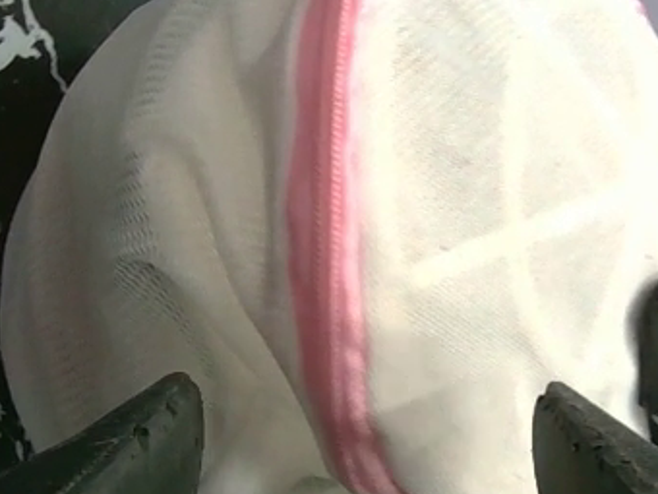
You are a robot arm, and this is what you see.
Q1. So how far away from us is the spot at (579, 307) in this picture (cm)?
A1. 17.1 centimetres

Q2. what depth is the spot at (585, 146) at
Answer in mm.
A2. 171 millimetres

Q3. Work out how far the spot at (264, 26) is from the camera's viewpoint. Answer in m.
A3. 0.147 metres

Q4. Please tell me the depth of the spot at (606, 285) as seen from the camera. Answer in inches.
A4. 7.0 inches

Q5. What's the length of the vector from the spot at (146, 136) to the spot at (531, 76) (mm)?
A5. 74 millimetres

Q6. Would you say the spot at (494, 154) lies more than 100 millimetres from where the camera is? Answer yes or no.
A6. Yes

